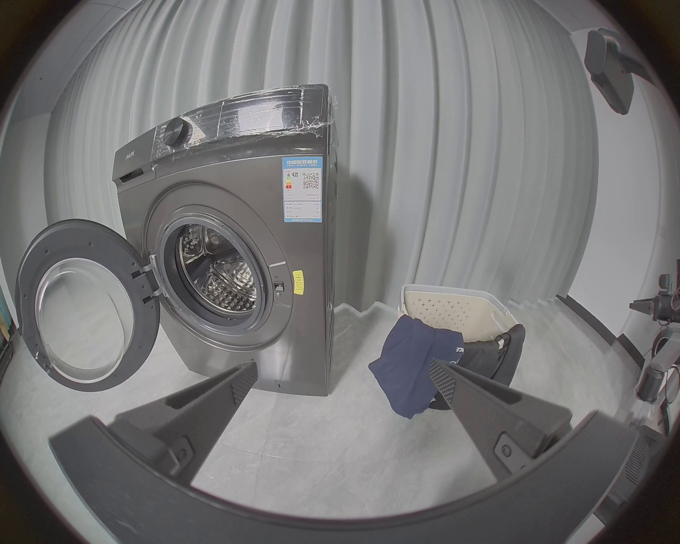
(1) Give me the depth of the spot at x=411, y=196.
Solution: Approx. 788 millimeters
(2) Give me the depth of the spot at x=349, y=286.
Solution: Approx. 1006 millimeters
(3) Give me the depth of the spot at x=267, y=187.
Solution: Approx. 282 millimeters
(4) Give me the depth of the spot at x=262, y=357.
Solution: Approx. 473 millimeters
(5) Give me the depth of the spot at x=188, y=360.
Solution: Approx. 536 millimeters
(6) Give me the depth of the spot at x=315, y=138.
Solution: Approx. 247 millimeters
